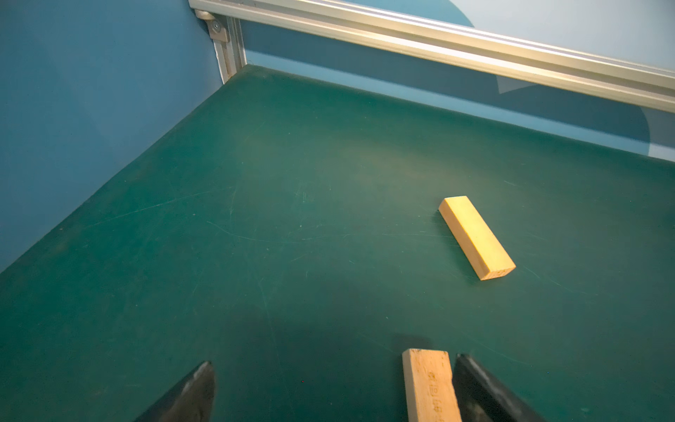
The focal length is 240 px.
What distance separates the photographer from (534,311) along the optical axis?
0.184 meters

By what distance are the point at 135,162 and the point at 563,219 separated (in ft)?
1.442

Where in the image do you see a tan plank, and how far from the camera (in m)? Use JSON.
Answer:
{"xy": [429, 383], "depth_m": 0.134}

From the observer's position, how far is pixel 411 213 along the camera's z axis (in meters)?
0.229

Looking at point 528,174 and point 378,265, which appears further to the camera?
point 528,174

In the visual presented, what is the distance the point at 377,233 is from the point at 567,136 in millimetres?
360

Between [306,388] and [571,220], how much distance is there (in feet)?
1.003

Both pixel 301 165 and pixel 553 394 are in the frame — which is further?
pixel 301 165

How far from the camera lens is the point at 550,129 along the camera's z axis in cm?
34.8

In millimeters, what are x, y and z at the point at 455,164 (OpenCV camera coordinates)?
(148, -75, 283)

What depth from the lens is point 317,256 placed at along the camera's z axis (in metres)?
0.190

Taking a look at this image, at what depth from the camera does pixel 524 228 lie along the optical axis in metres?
0.234

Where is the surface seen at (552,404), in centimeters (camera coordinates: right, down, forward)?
(13.9, 10.1, 14.8)

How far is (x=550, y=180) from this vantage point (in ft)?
0.932

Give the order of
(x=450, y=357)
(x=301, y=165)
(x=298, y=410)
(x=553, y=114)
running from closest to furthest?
(x=298, y=410), (x=450, y=357), (x=301, y=165), (x=553, y=114)

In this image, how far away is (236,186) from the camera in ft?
0.740

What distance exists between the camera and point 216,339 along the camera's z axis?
0.149m

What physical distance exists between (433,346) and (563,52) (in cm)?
34.8
